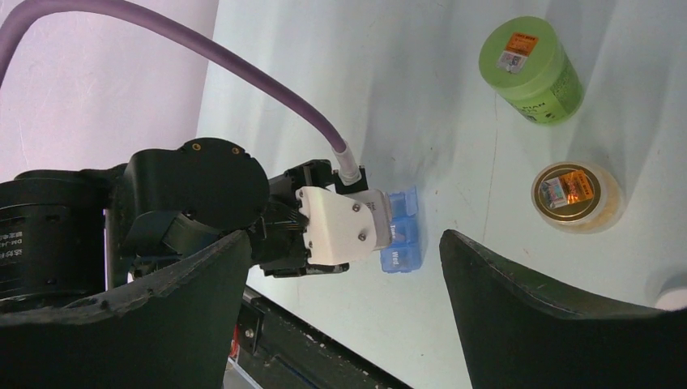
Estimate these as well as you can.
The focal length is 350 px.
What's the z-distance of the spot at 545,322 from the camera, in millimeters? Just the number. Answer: 71
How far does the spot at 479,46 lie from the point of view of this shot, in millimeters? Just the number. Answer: 359
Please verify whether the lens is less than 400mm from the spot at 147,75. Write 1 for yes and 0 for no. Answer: 0
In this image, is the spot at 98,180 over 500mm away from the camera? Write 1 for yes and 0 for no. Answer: 0
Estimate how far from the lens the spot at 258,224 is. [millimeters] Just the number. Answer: 254
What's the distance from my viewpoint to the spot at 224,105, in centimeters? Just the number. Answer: 71.0
